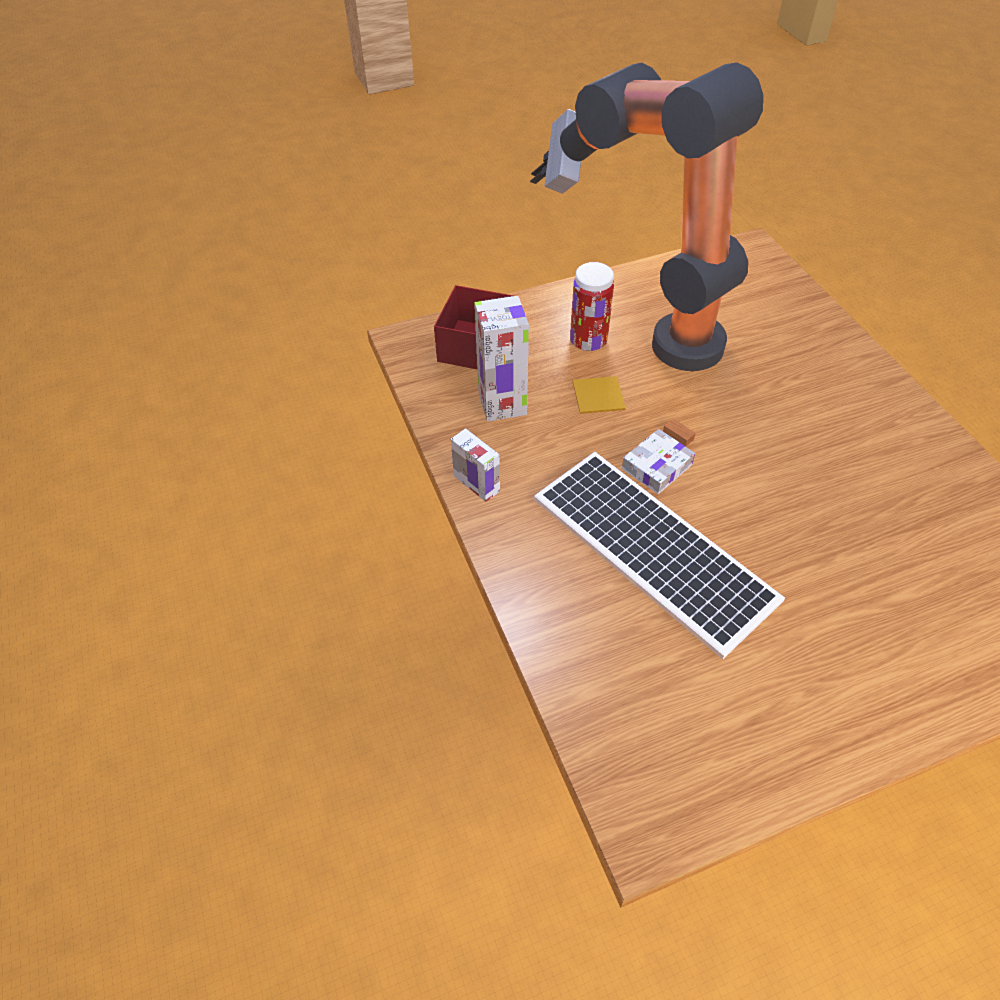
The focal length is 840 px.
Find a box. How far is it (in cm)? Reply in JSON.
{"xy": [502, 357], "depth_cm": 125.8}
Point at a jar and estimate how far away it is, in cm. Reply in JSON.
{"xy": [591, 306], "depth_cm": 137.9}
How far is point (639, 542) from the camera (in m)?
1.189
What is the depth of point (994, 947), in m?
1.422
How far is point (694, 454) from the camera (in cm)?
127.8
